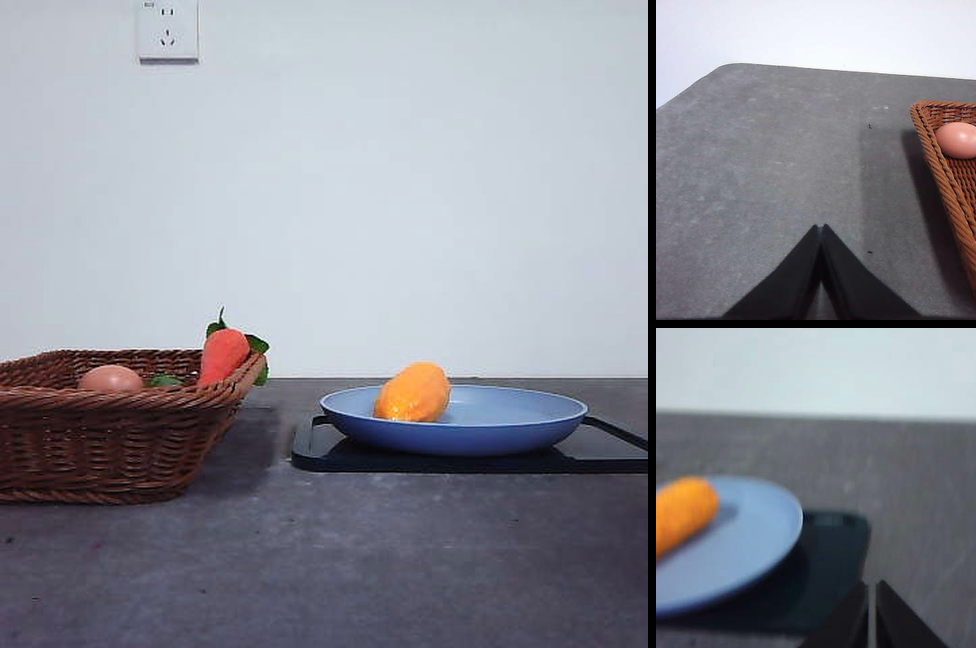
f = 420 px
### Quick sanity check: point (728,577) more than 20 cm out from the camera? (Y/N)
Y

### Am I right that point (914,545) is closer to the camera than point (830,491), or not? (Y/N)
Y

### point (760,520) or point (718,460) nearer to camera
Tell me briefly.
Point (760,520), I think.

### Please verify whether the lens is less than 61 cm from the plate at (749,541). (Y/N)
Y

### For this photo, is point (958,593) or point (921,408) closer to the camera? Tell me briefly.
Going with point (958,593).

### In the actual world, point (830,491) is how far from the plate at (749,541)? Tell me briefly.
Straight line: 13.0 cm.

### what is distance between point (760,520) and point (958,593)
Tell me briefly.
I'd say 19.9 cm.

